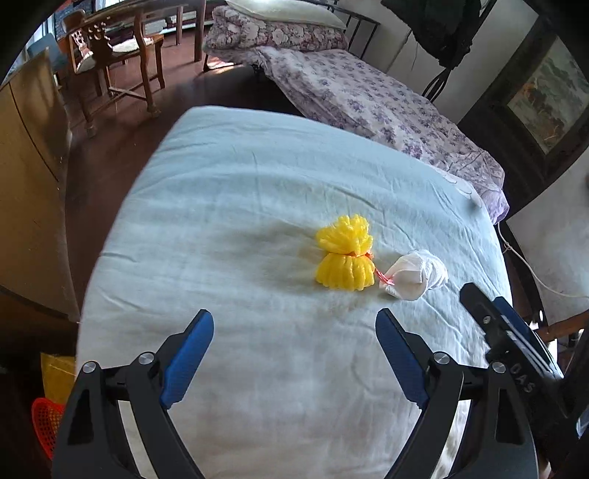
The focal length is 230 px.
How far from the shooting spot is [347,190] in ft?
0.645

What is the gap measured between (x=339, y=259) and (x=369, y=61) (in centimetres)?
181.4

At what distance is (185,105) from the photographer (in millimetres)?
947

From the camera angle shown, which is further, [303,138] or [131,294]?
[303,138]

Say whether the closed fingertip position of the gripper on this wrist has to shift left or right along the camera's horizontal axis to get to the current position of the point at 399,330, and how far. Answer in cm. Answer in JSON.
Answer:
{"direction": "right", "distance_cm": 4.6}

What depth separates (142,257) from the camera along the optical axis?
0.448 feet

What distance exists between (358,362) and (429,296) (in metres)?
0.094

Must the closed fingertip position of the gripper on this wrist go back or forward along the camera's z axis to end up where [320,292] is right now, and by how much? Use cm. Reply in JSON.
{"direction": "forward", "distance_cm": 2.6}

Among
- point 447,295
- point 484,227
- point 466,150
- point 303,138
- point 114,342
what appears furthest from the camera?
point 466,150

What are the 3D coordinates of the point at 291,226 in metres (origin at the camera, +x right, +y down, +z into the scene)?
(-0.003, -0.018, 0.171)

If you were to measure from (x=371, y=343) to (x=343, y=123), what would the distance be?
69.8 cm

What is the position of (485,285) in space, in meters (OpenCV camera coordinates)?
(0.228, 0.042, 0.201)

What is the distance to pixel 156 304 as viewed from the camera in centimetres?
12.7

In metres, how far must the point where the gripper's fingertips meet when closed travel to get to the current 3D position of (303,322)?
0.021

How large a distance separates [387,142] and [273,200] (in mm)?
575

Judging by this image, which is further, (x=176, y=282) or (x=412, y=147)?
(x=412, y=147)

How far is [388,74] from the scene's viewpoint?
1.086 metres

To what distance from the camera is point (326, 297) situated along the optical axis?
15.6 centimetres

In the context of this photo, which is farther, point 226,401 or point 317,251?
point 317,251

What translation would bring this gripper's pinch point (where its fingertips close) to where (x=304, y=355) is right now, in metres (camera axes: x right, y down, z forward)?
(0.006, 0.034, 0.006)

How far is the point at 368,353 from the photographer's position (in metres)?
0.145

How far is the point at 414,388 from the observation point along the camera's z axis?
2.53 inches

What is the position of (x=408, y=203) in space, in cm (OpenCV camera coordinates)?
(11.6, -4.8, 21.1)

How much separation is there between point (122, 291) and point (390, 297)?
20.2 cm

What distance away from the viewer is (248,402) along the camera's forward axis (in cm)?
11.6

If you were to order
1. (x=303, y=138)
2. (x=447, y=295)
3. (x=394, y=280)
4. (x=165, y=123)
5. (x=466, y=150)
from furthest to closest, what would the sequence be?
(x=165, y=123) > (x=466, y=150) > (x=303, y=138) > (x=447, y=295) > (x=394, y=280)

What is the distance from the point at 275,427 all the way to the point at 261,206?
0.160 metres
